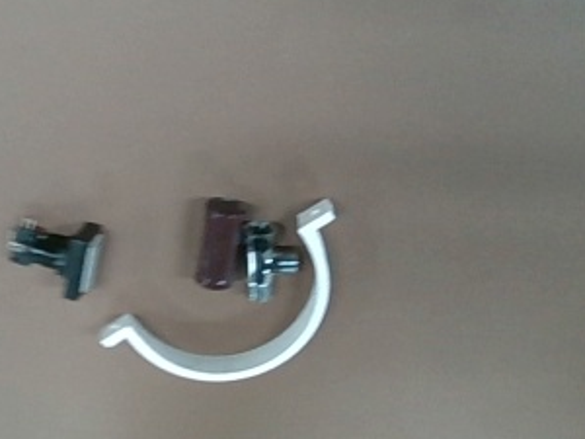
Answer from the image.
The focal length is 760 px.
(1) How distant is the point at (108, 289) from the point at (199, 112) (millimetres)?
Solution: 157
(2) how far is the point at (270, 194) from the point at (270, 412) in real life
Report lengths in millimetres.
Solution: 193
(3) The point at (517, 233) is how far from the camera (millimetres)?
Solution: 580
